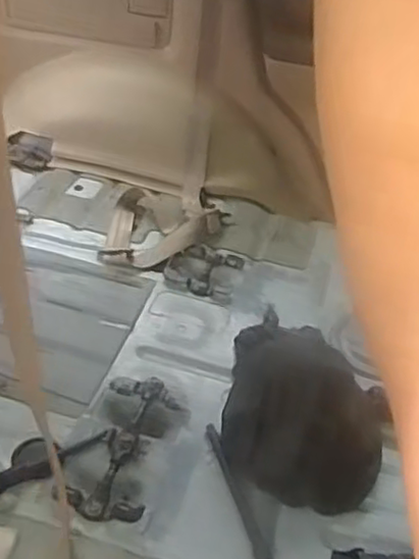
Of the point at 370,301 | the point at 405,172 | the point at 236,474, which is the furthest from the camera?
the point at 236,474

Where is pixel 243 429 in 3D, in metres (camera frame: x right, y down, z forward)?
(0.051, 0.223, 1.016)

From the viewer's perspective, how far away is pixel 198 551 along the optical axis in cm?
90.7

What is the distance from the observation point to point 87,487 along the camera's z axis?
3.098ft

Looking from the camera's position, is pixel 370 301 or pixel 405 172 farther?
pixel 370 301

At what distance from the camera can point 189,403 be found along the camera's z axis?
3.584 feet

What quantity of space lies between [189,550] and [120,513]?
0.102m

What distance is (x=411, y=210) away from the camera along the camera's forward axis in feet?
0.713

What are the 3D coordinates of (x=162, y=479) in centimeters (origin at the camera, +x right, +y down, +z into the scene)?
(-6.5, 28.4, 97.6)

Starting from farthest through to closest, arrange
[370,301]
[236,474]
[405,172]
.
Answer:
[236,474] > [370,301] > [405,172]

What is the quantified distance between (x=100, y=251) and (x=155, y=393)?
38.4 cm

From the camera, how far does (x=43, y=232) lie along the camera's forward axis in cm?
138.1

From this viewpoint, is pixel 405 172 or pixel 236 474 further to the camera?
pixel 236 474

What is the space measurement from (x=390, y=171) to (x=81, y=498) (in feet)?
2.632

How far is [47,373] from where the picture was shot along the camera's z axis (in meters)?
1.097

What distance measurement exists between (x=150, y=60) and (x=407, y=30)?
149.6 centimetres

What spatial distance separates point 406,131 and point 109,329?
1039mm

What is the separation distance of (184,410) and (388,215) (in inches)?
35.13

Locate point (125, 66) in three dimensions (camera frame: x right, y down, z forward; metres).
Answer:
(-0.200, -0.513, 1.622)

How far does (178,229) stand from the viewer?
1.434 m

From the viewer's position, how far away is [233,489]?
973 millimetres

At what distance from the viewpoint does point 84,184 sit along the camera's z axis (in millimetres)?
1530
